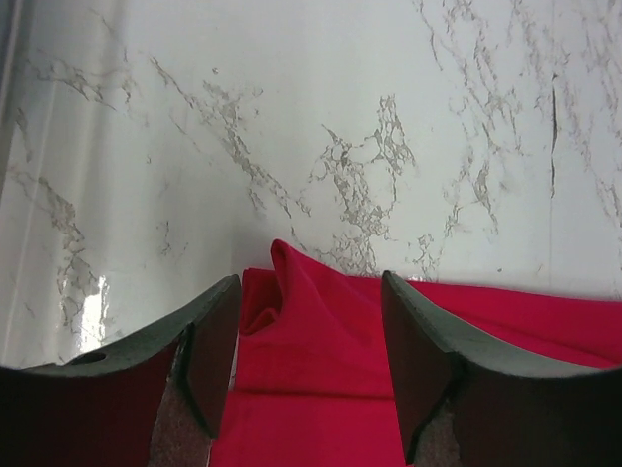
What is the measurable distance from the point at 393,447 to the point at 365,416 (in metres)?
0.030

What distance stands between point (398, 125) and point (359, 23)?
2.71 inches

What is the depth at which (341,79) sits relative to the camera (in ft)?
0.798

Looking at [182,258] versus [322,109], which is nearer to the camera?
[182,258]

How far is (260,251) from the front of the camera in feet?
0.731

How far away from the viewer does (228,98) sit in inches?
8.61

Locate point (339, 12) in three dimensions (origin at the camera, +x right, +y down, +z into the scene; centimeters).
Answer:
(1.8, -13.8, 24.4)

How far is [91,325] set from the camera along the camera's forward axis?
0.192 metres

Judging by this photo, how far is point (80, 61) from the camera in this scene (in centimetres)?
19.3

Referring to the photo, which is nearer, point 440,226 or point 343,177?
point 343,177

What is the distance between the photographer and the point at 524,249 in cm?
29.4

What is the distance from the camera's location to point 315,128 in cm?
23.6

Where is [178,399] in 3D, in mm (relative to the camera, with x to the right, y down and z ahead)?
(-28, 35, 83)

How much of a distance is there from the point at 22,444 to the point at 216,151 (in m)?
0.186

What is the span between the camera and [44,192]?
0.613 feet

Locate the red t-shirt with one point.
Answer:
[318,344]

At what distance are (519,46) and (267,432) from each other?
1.067 feet

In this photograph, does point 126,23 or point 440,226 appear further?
point 440,226
